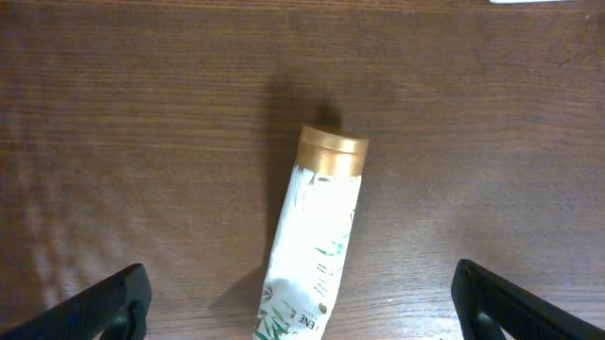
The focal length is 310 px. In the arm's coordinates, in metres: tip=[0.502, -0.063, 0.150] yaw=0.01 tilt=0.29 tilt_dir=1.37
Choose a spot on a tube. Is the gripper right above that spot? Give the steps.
Tube: at (303, 277)
Spot straight below the gripper: (290, 188)
Error right in the picture ≈ 0.010 m
Error up in the picture ≈ -0.070 m
Picture right, in the arm's axes = (cos(yaw), sin(yaw)) = (cos(0.01), sin(0.01)) = (1.000, 0.010)
Picture up, in the arm's axes = (-sin(yaw), cos(yaw)) = (-0.010, 1.000)
Move = error right * picture right + error up * picture up = 0.010 * (1.000, 0.010) + (-0.070) * (-0.010, 1.000) = (0.011, -0.070) m
Goal = tip + move = (0.502, -0.063) + (0.011, -0.070) = (0.513, -0.133) m
Distance to move = sqrt(0.011^2 + (-0.070)^2) = 0.071 m
Lined up (within 0.02 m)? 0.071 >= 0.02, so no
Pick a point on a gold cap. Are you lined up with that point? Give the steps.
Gold cap: at (331, 154)
Spot straight below the gripper: (290, 188)
Error right in the picture ≈ 0.025 m
Error up in the picture ≈ 0.027 m
Picture right, in the arm's axes = (cos(yaw), sin(yaw)) = (cos(0.01), sin(0.01)) = (1.000, 0.010)
Picture up, in the arm's axes = (-sin(yaw), cos(yaw)) = (-0.010, 1.000)
Move = error right * picture right + error up * picture up = 0.025 * (1.000, 0.010) + 0.027 * (-0.010, 1.000) = (0.025, 0.027) m
Goal = tip + move = (0.502, -0.063) + (0.025, 0.027) = (0.527, -0.036) m
Distance to move = sqrt(0.025^2 + 0.027^2) = 0.037 m
Lined up (within 0.02 m)? 0.037 >= 0.02, so no
